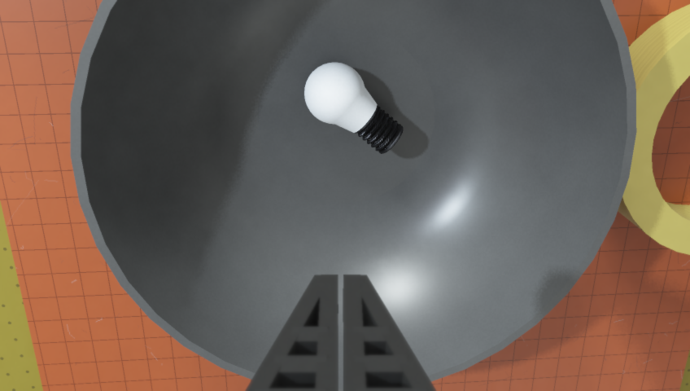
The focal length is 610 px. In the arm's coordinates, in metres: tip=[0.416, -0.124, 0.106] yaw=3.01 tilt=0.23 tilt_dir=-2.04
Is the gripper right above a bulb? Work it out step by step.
Bulb: pixel (350, 105)
Going straight down, the gripper lands at: (315, 121)
Error right in the image ~ 0.012 m
Error up in the image ~ 0.011 m
Image right, in the arm's axes = (cos(yaw), sin(yaw)) = (cos(3.01), sin(3.01)) = (-0.991, 0.131)
Image up, in the arm's axes = (-sin(yaw), cos(yaw)) = (-0.131, -0.991)
Move = error right * image right + error up * image up = 0.012 * (-0.991, 0.131) + 0.011 * (-0.131, -0.991) = (-0.013, -0.009) m
Goal = tip + move = (0.416, -0.124) + (-0.013, -0.009) = (0.403, -0.133) m
Distance to move = sqrt((-0.013)**2 + (-0.009)**2) = 0.016 m
Lined up (within 0.02 m)? 0.016 < 0.02, so yes
